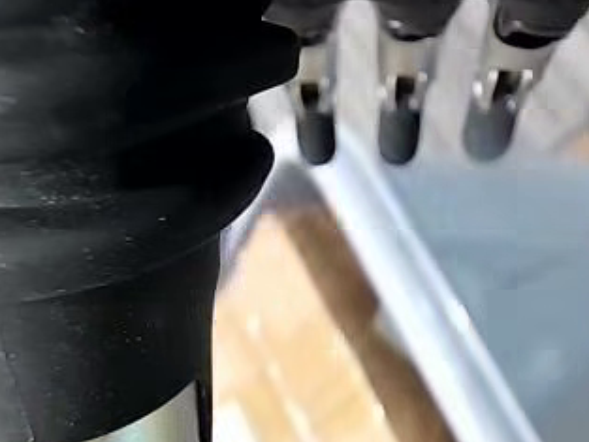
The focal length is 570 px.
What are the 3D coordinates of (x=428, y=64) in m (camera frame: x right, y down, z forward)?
(0.036, -0.041, 0.149)

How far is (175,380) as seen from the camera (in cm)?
7.8

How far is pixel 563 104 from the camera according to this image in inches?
24.79

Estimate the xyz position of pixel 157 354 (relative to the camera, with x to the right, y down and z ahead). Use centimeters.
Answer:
(-1.7, 1.7, 7.3)

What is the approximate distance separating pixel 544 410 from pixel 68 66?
1.308ft

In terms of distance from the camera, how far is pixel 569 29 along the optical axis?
0.121 m

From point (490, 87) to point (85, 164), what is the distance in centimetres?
12.8

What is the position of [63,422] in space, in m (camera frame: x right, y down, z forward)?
(-0.028, 0.024, 0.070)

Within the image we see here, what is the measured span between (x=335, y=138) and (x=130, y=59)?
0.120 metres

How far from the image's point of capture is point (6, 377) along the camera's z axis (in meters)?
0.066

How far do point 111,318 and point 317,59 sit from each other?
0.089m

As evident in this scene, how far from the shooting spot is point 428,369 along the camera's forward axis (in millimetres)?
344

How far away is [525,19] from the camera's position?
114 millimetres

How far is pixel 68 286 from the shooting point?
0.058 metres

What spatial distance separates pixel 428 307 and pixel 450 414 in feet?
0.228

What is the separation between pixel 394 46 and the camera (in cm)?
13.6

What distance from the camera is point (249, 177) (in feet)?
0.228
